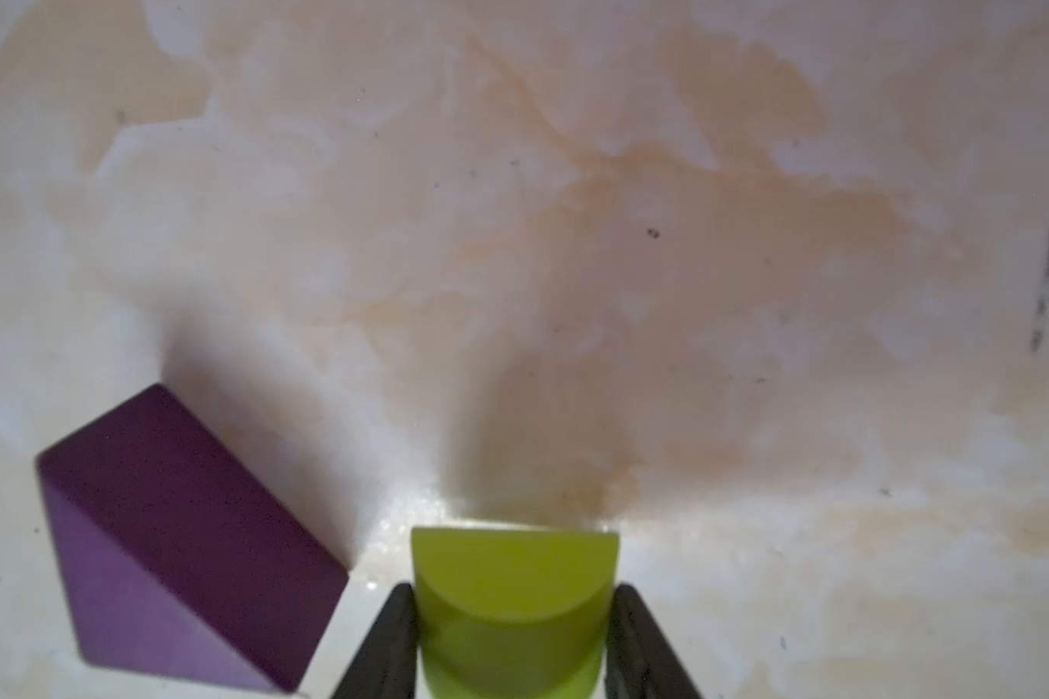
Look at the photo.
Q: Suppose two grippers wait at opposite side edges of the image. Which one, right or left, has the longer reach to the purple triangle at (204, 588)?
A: right
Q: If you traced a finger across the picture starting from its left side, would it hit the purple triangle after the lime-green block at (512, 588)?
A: no
